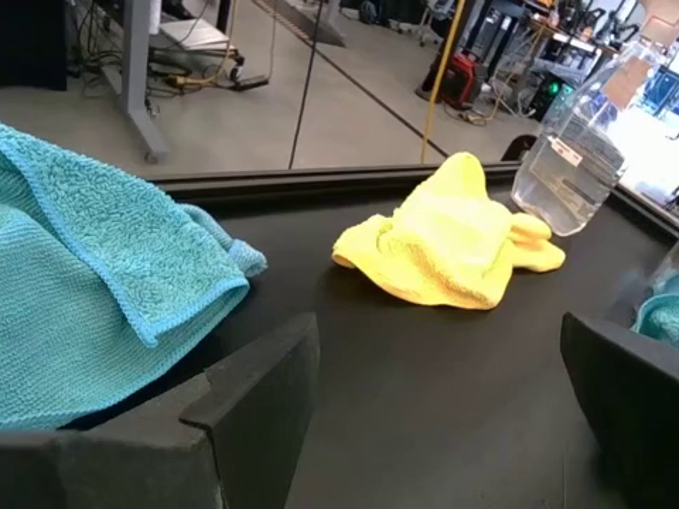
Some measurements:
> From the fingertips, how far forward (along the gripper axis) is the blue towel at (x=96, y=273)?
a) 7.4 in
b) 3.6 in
b
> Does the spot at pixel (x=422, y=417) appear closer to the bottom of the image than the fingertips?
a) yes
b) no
a
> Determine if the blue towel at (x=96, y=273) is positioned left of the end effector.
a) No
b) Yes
b
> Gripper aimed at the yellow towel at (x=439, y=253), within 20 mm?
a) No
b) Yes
a
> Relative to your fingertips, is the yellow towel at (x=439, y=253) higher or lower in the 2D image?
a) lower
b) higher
b
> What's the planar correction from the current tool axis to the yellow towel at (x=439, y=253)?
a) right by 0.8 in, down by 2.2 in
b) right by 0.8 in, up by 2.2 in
a
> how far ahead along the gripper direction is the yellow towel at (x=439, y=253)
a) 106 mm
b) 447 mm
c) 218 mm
c
